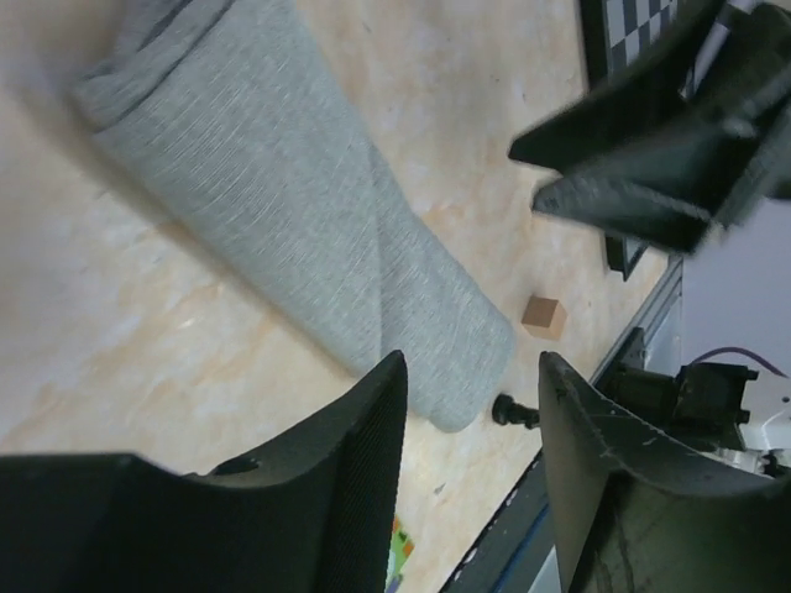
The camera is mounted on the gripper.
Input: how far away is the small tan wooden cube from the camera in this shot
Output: 16.5 inches
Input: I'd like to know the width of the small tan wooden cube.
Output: 1.3 inches
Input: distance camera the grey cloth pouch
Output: 6.5 inches
